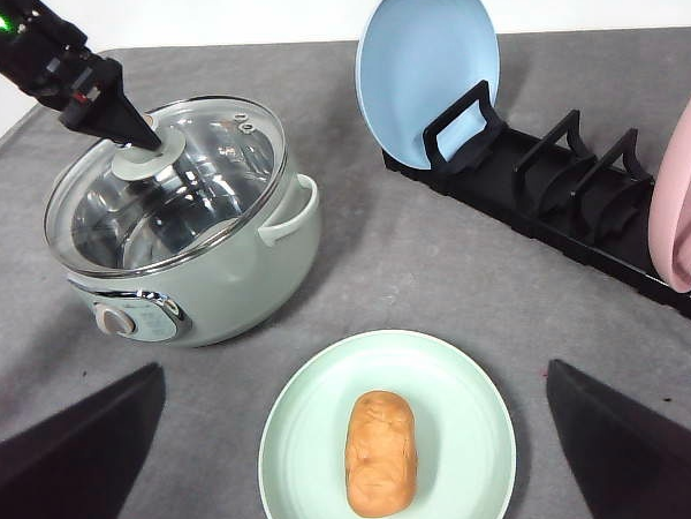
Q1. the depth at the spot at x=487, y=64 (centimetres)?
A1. 59.9 cm

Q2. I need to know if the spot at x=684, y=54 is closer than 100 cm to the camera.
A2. yes

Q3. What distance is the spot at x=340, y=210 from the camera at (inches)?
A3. 24.2 in

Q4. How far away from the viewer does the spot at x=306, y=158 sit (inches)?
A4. 27.2 in

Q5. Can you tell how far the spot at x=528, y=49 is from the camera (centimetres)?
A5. 72.7 cm

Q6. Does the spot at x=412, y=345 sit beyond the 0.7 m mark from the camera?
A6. no

